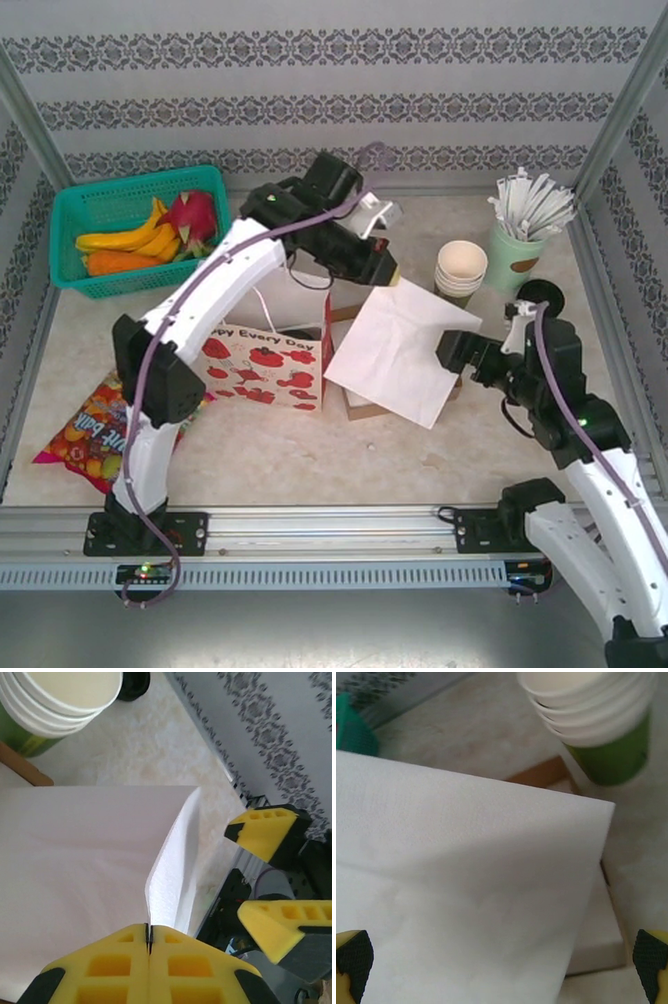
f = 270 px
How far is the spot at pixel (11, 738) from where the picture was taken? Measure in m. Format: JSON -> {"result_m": 0.253}
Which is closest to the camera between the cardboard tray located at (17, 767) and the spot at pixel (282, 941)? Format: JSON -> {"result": "spot at pixel (282, 941)"}
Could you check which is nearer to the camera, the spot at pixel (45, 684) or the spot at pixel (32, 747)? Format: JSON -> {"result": "spot at pixel (45, 684)"}
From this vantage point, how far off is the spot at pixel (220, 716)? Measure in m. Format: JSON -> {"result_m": 0.581}
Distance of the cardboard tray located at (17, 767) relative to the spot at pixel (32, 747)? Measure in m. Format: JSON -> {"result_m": 0.034}
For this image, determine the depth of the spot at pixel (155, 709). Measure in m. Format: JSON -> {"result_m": 0.460}
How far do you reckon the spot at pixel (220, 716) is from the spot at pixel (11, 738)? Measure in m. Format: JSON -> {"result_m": 0.450}
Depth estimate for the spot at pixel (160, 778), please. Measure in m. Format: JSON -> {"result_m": 0.452}
